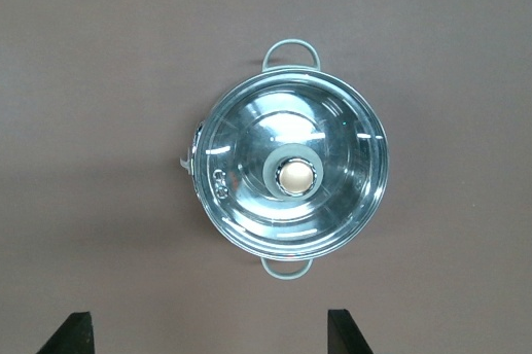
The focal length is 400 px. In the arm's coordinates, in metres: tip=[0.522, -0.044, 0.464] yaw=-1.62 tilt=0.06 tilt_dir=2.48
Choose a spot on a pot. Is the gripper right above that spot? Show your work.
Pot: at (286, 163)
Going straight down, the gripper lands at: (237, 165)
Offset right in the image ≈ 0.059 m
Offset up in the image ≈ 0.022 m
Image right, in the arm's axes = (cos(yaw), sin(yaw)) = (cos(-1.62), sin(-1.62)) = (-0.049, -0.999)
Image up, in the arm's axes = (-sin(yaw), cos(yaw)) = (0.999, -0.049)
Move = offset right * image right + offset up * image up = 0.059 * (-0.049, -0.999) + 0.022 * (0.999, -0.049) = (0.019, -0.060) m
New position = tip + move = (0.522, -0.044) + (0.019, -0.060) = (0.541, -0.104) m
Length of the move = sqrt(0.019^2 + (-0.060)^2) = 0.063 m
Lined up (within 0.02 m)? 0.063 >= 0.02, so no
